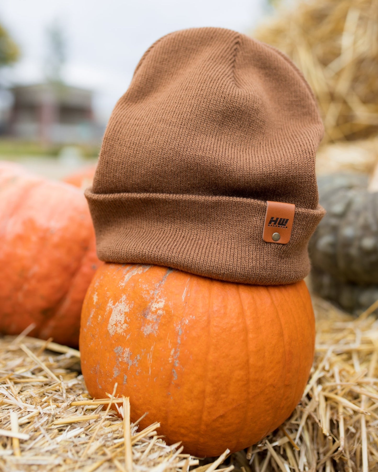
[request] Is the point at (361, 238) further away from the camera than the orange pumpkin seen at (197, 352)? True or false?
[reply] True.
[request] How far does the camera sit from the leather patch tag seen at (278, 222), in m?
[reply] 0.551
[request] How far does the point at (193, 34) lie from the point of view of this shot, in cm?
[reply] 62.1
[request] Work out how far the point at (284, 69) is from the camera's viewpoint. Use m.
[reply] 0.625
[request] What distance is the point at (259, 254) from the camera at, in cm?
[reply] 54.6
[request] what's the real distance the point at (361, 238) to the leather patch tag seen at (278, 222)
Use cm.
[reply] 29.9
